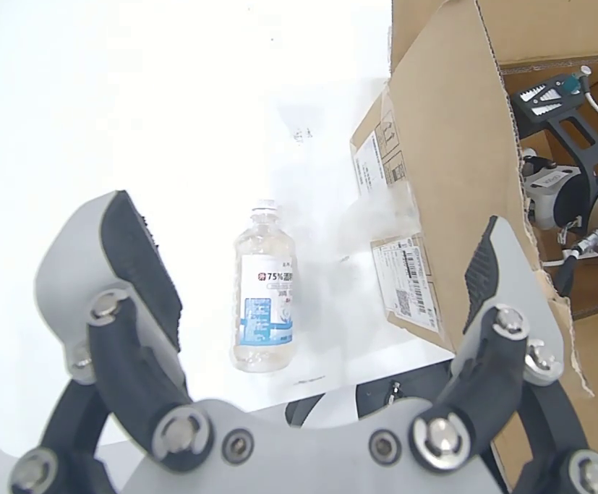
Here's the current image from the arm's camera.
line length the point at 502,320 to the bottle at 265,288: 11.5in
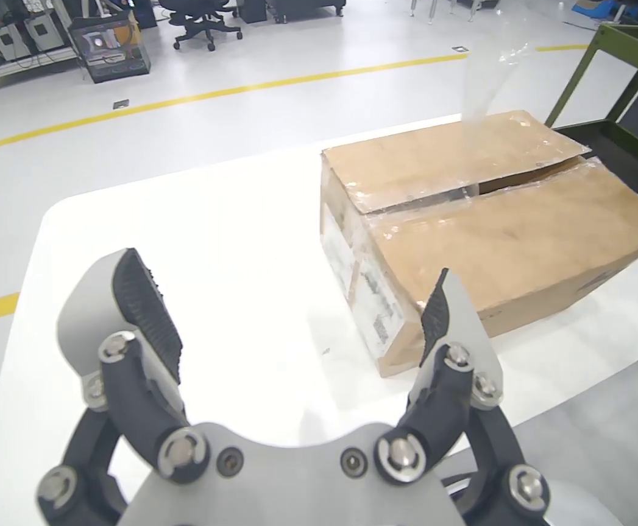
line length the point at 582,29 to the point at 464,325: 205.1in
